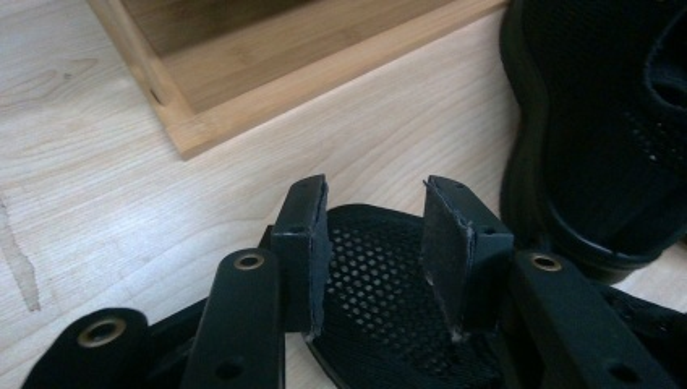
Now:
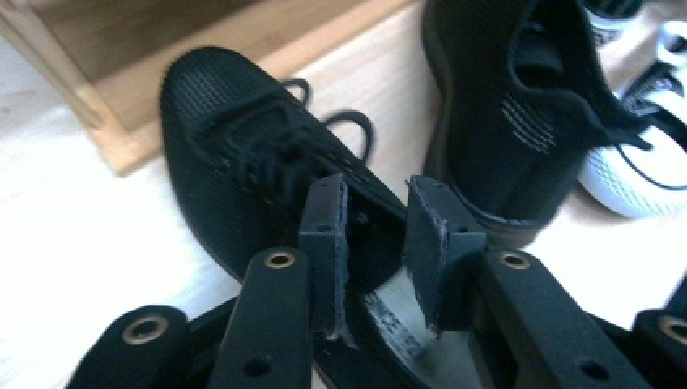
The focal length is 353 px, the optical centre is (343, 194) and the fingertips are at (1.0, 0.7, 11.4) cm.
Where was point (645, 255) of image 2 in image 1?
out of view
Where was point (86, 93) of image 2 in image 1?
[153, 66]
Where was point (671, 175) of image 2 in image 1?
out of view
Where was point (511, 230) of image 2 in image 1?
[614, 264]
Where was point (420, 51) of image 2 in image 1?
[499, 62]
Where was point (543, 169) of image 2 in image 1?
[677, 199]
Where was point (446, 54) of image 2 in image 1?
[537, 66]
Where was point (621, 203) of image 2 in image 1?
out of view
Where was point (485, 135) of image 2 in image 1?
[601, 154]
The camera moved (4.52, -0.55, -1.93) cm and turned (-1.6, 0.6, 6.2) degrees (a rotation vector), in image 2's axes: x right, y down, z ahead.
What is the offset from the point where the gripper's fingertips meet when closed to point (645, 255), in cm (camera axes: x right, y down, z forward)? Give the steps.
In image 1: out of view, so can't triangulate
Estimated depth ≈ 24.9 cm
Right of the camera ≈ 21.6 cm
Down from the camera ≈ 4.3 cm
Offset = (right, down, depth) - fingertips = (21.6, 4.3, 24.9) - (1.0, 0.7, 11.4) = (20.6, 3.6, 13.5) cm
Between the fingers? no
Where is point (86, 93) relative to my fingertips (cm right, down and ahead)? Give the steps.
In image 1: (153, 66)
Lens distortion: small
With the camera's turn undone = (153, 66) rotated by (1.6, -0.6, -6.2) degrees = (133, 76)
Disparity in x = 133 - 86 = 47 px
Pixels from centre = 133 - 343 = -210 px
Depth = (focal length * move right - pixels from centre * move ahead) / disparity = (353 * 4.52 - (-210) * (-1.93)) / 47 = (1595.56 - 405.3) / 47 = 1190.26 / 47 = 25.3 cm
Right of the camera ≈ -18.7 cm
Down from the camera ≈ -7.3 cm
Offset = (right, down, depth) - fingertips = (-18.7, -7.3, 25.3) - (1.0, 0.7, 11.4) = (-19.7, -8.0, 13.9) cm
Between the fingers? no
